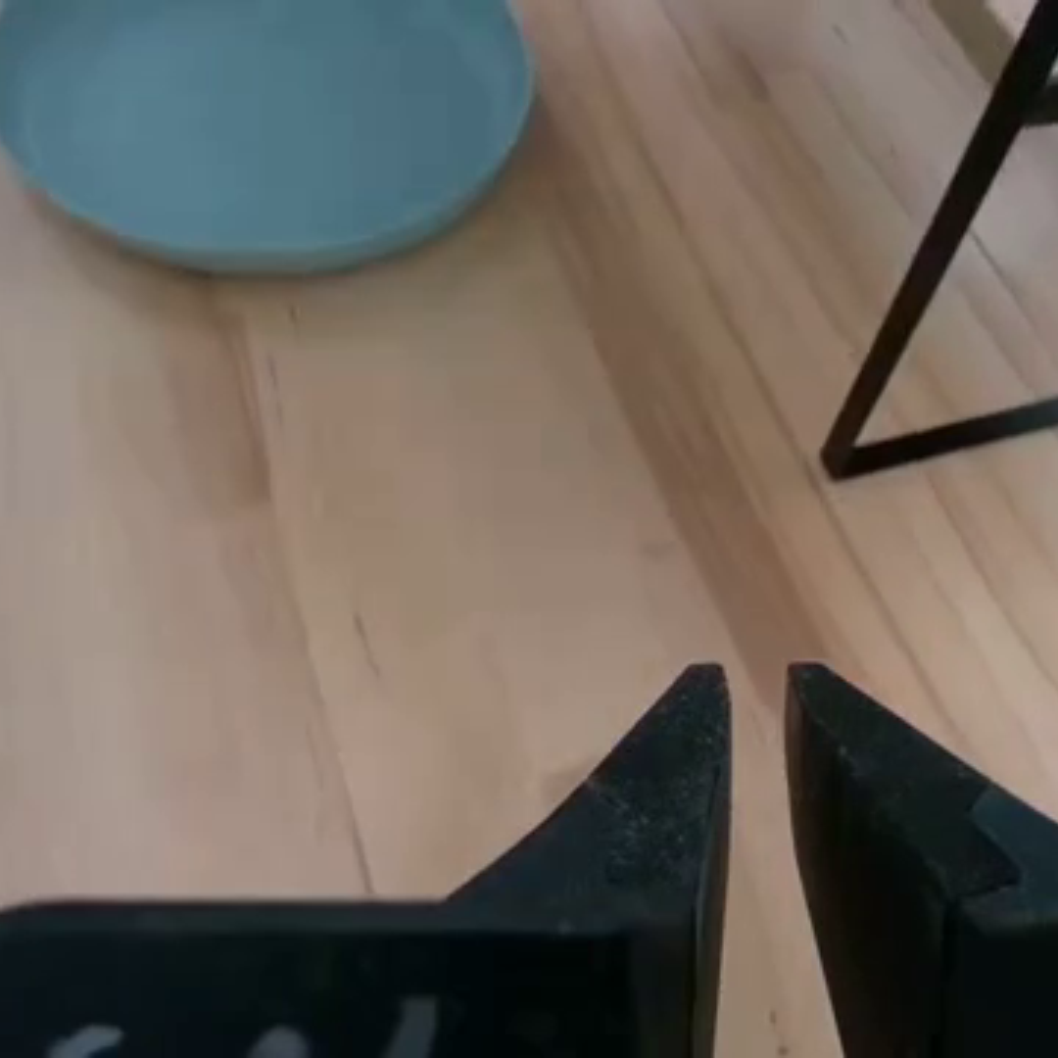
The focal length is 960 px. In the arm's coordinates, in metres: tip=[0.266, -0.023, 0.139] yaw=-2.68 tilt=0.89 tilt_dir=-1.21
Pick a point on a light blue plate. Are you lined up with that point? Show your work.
Light blue plate: at (265, 133)
Spot straight below the gripper: (641, 906)
Offset right in the picture ~ -0.141 m
Offset up in the picture ~ 0.257 m
Picture right, in the arm's axes = (cos(yaw), sin(yaw)) = (cos(-2.68), sin(-2.68)) = (-0.895, -0.445)
Picture up, in the arm's axes = (-sin(yaw), cos(yaw)) = (0.445, -0.895)
Move = offset right * picture right + offset up * picture up = -0.141 * (-0.895, -0.445) + 0.257 * (0.445, -0.895) = (0.241, -0.167) m
New position = tip + move = (0.266, -0.023) + (0.241, -0.167) = (0.507, -0.190) m
Length of the move = sqrt(0.241**2 + (-0.167)**2) = 0.293 m
Lined up (within 0.02 m)? 0.293 >= 0.02, so no
